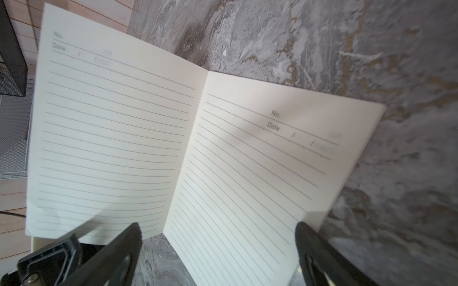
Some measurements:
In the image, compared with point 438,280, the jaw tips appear higher.
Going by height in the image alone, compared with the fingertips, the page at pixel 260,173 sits higher.
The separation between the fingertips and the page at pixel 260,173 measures 2 in.
